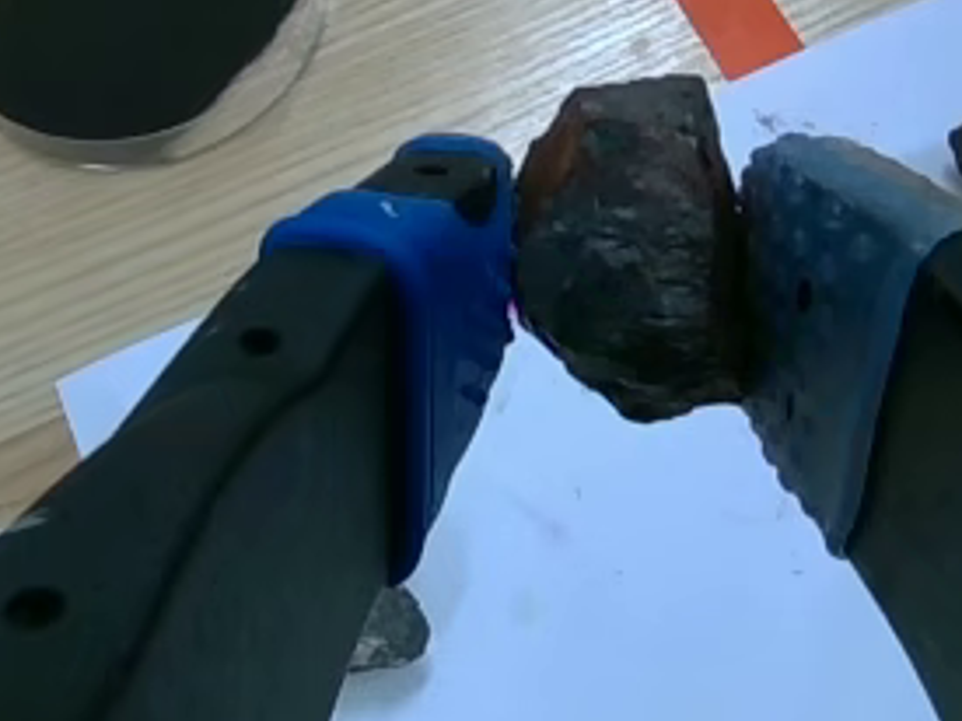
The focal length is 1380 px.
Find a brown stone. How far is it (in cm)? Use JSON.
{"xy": [624, 232], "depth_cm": 13.3}
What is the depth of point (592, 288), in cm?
13.3
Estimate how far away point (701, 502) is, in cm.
26.9
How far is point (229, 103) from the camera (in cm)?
31.5
